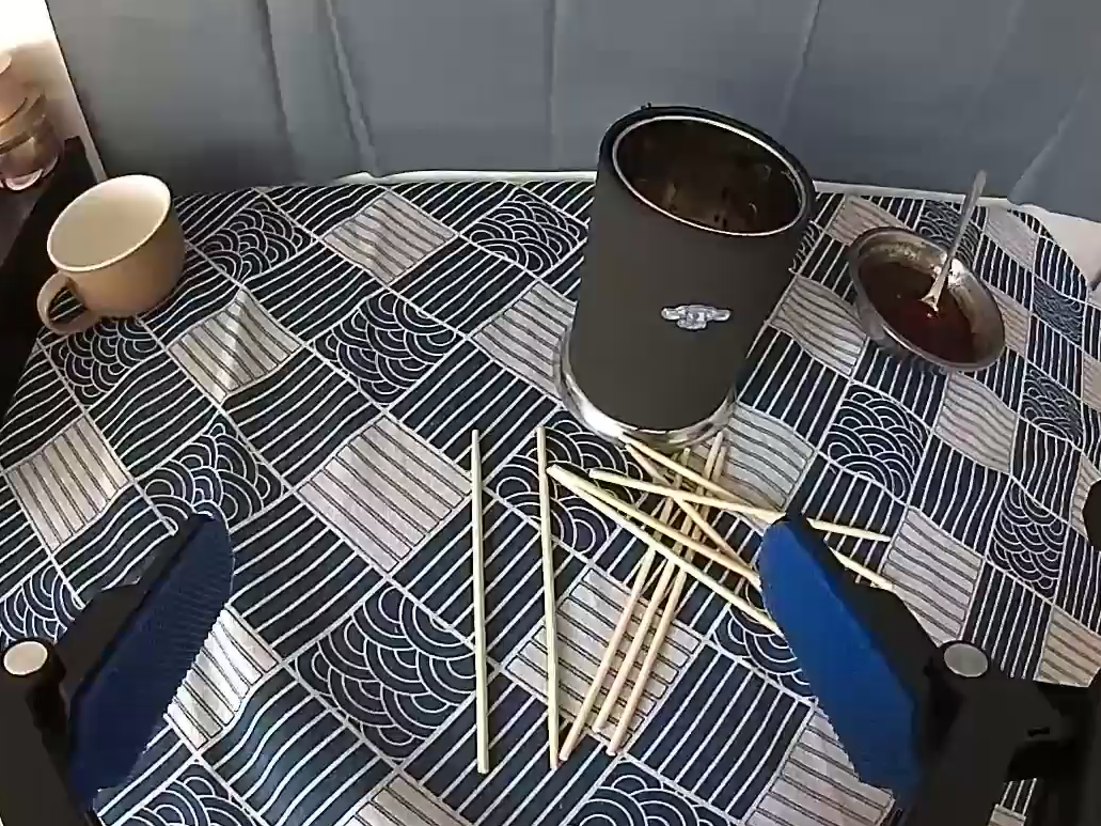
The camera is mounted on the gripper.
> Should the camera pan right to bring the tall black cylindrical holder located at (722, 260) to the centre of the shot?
yes
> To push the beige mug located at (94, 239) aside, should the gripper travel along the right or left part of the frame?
left
